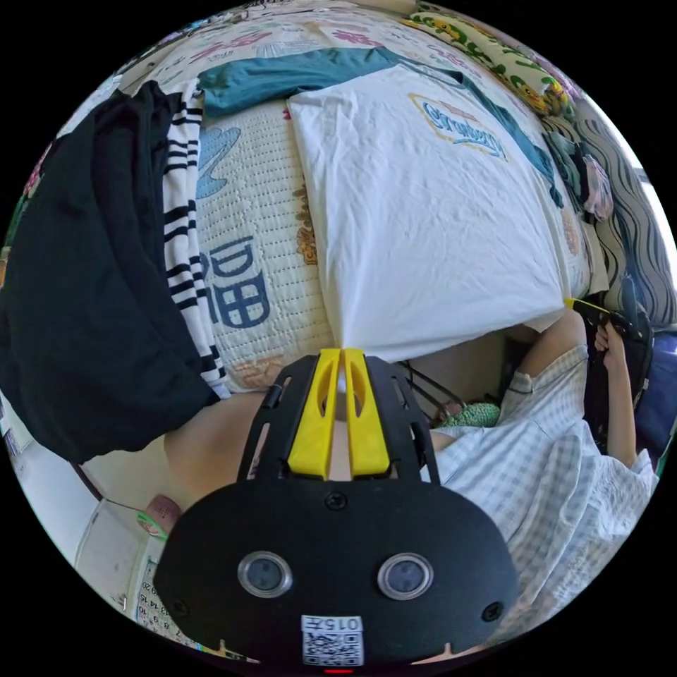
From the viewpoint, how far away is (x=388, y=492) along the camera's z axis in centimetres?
4.7

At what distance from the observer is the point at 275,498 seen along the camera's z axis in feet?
0.145

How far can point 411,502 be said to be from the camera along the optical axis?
4.4cm

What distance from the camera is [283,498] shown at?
0.146 ft

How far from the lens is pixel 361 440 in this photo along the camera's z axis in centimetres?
6.9

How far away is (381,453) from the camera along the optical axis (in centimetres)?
6.4
